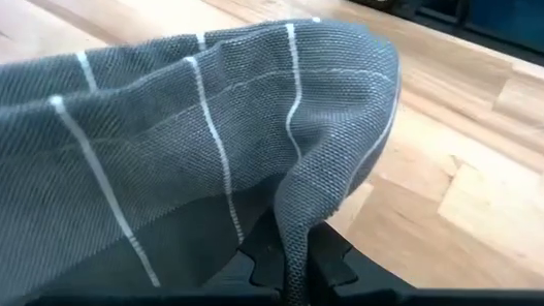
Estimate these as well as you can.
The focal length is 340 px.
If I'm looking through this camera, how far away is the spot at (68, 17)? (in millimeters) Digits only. 286
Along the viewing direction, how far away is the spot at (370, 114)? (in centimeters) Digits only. 9.6
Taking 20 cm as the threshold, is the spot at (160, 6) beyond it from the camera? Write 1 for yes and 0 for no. 1
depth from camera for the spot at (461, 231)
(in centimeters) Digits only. 17.3
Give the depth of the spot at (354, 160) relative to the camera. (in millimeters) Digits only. 92
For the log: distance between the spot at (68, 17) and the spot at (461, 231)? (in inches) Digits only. 13.3
